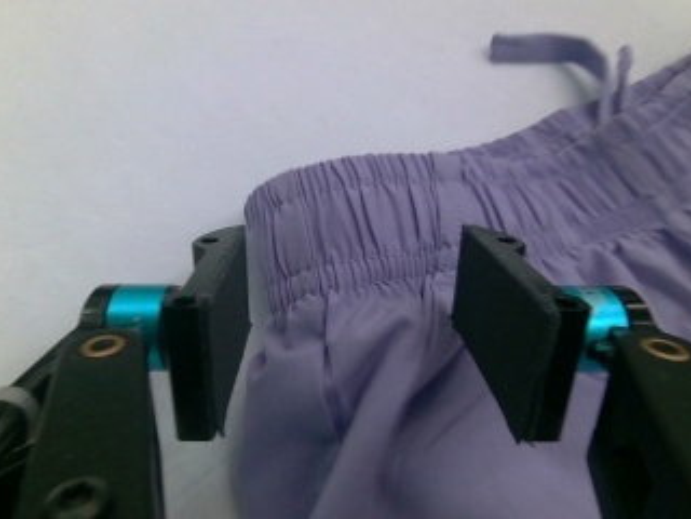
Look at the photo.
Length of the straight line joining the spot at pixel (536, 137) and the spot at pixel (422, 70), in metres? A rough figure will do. Approximately 0.05m.
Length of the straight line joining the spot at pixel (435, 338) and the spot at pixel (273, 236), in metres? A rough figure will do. Approximately 0.05m.
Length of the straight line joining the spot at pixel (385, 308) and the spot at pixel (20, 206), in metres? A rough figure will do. Approximately 0.10m.
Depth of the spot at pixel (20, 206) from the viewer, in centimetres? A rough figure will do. Approximately 12cm.
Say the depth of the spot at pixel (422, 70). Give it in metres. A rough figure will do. Approximately 0.19m.
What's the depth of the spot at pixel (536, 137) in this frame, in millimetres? Approximately 178mm.
